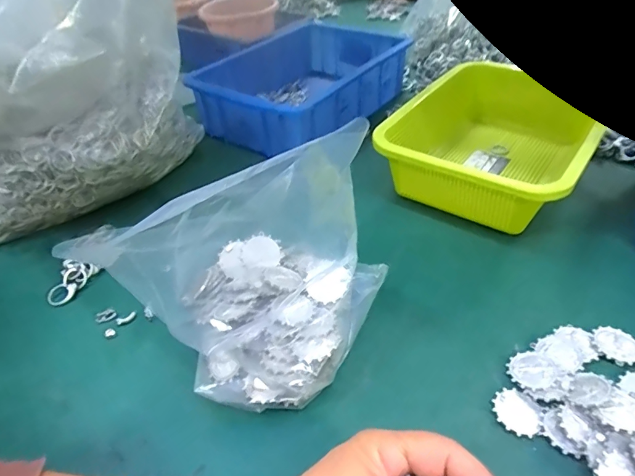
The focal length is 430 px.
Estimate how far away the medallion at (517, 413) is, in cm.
29.3
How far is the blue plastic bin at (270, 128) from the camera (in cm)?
64.5
